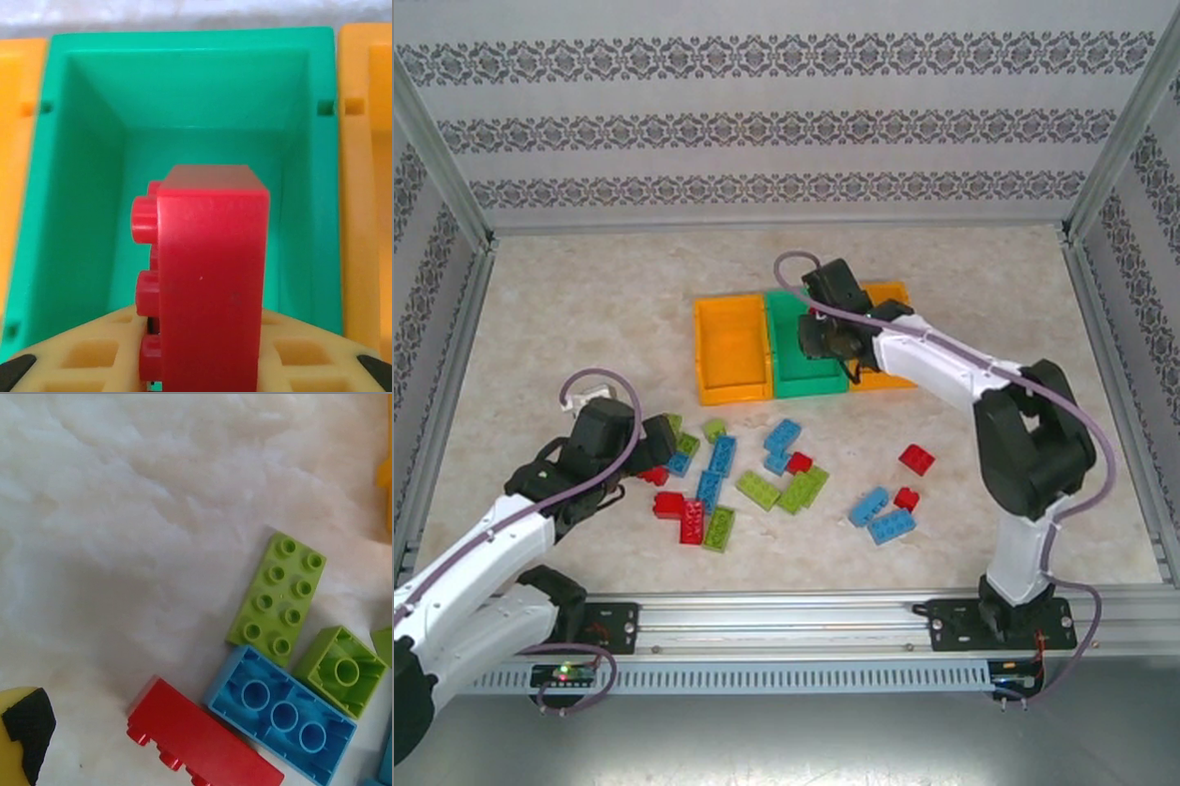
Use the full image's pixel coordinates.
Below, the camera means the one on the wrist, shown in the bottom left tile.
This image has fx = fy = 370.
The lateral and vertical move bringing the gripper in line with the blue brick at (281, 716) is two centimetres right and six centimetres down.
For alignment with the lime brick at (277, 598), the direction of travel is right.
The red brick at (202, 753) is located six centimetres from the end effector's fingertips.
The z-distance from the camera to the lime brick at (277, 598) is nineteen centimetres.
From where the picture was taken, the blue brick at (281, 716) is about seventeen centimetres away.
